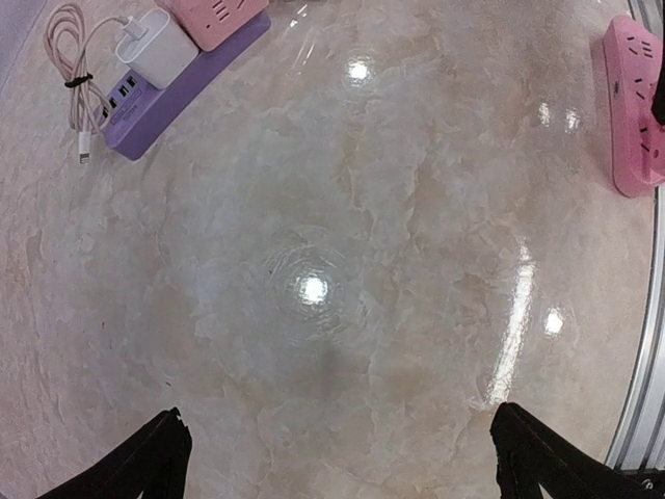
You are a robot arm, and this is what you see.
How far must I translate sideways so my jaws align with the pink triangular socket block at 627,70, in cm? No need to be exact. For the pink triangular socket block at 627,70: 21 cm right.
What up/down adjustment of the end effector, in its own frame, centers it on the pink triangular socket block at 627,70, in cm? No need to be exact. The gripper's vertical error to the pink triangular socket block at 627,70, expressed in its own frame, is 12 cm up.
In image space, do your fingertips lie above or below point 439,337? In the photo, the fingertips are below point 439,337.
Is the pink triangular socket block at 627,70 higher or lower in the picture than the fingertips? The pink triangular socket block at 627,70 is higher in the picture.
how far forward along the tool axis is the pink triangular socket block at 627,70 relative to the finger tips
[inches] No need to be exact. Estimated 6 in.
